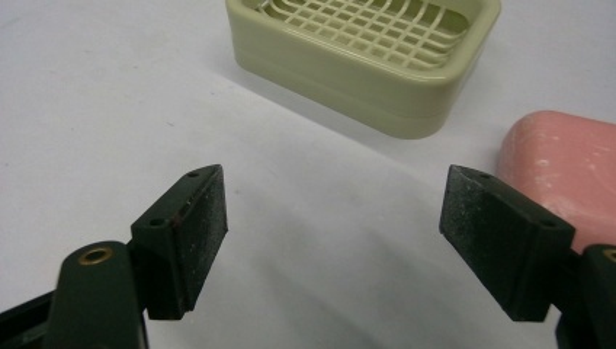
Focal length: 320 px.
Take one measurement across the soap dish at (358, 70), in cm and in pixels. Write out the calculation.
True size ≈ 11.0 cm
Opposite edges: (246, 69), (469, 69)
Apparent size = 469 − 246 = 223 px
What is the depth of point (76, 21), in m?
0.206
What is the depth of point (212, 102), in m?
0.163
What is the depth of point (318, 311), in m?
0.110
